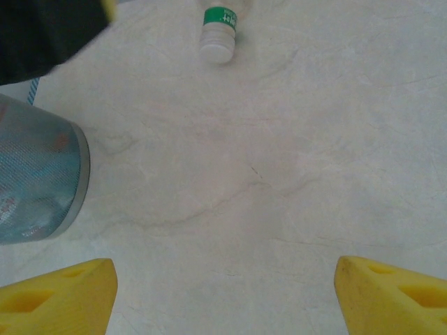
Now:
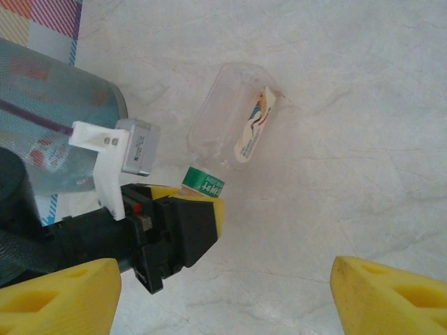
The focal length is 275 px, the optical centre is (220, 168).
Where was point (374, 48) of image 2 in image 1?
[343, 140]
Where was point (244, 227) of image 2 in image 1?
[209, 302]
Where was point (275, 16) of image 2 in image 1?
[251, 90]
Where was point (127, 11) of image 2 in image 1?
[99, 53]
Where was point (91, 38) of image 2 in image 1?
[56, 73]
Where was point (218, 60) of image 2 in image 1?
[192, 122]
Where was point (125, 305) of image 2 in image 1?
out of view
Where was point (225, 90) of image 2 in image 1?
[197, 154]
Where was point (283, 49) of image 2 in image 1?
[257, 124]
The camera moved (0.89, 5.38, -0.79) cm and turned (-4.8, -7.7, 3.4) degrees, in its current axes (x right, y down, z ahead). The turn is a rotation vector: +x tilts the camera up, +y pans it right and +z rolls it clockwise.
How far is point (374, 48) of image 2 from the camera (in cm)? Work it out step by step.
In image 1: (343, 140)
Lens distortion: small
With the camera's turn undone = (343, 140) rotated by (4.8, 7.7, -3.4) degrees = (390, 104)
Disparity in y = 104 - 48 = 56 px
Pixels from centre = 104 - 168 = -64 px
Depth = (focal length × move down - pixels from centre × move ahead) / disparity = (275 × 5.38 - (-64) × (-0.79)) / 56 = (1479.5 - 50.56) / 56 = 1428.94 / 56 = 25.5 cm
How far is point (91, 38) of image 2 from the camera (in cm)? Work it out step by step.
In image 1: (56, 73)
Lens distortion: small
With the camera's turn undone = (56, 73) rotated by (4.8, 7.7, -3.4) degrees = (93, 63)
Disparity in y = 63 - 38 = 25 px
Pixels from centre = 63 - 168 = -105 px
Depth = (focal length × move down - pixels from centre × move ahead) / disparity = (275 × 5.38 - (-105) × (-0.79)) / 25 = (1479.5 - 82.95) / 25 = 1396.55 / 25 = 55.9 cm
